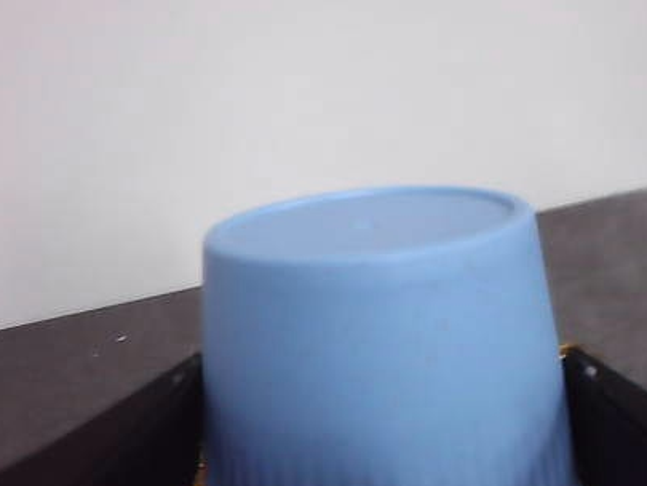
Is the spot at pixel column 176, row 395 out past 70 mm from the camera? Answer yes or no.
Yes

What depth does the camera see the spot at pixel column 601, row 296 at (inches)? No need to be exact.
29 in

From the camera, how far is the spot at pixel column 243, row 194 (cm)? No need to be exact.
72 cm

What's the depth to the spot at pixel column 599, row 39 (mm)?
798 mm

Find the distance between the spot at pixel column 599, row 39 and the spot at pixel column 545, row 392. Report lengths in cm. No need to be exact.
78 cm

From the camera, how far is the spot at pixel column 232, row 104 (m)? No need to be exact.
0.68 m

